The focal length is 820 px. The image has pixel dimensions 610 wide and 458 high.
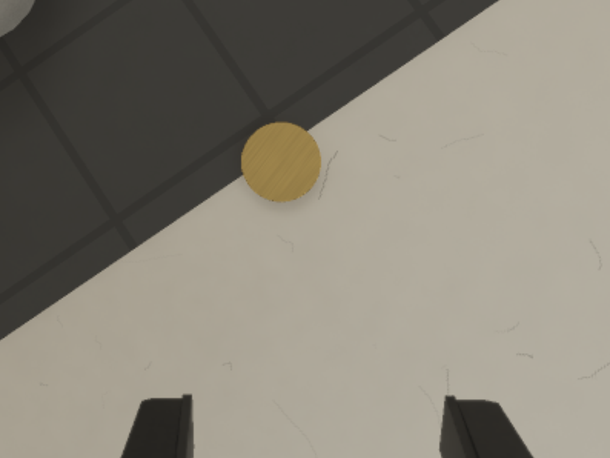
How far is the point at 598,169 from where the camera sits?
0.213 metres

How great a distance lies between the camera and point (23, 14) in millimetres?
213

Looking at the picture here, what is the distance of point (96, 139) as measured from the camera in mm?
214

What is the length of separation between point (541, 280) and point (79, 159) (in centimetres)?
12.2

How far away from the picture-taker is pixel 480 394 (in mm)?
213

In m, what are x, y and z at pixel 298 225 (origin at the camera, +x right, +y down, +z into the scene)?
(-0.002, -0.001, 0.214)

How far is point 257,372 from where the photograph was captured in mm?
213

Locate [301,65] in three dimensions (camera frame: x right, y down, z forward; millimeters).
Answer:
(-1, -43, 214)

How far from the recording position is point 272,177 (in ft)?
0.694

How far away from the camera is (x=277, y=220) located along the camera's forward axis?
21.4cm

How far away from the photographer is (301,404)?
21.3cm
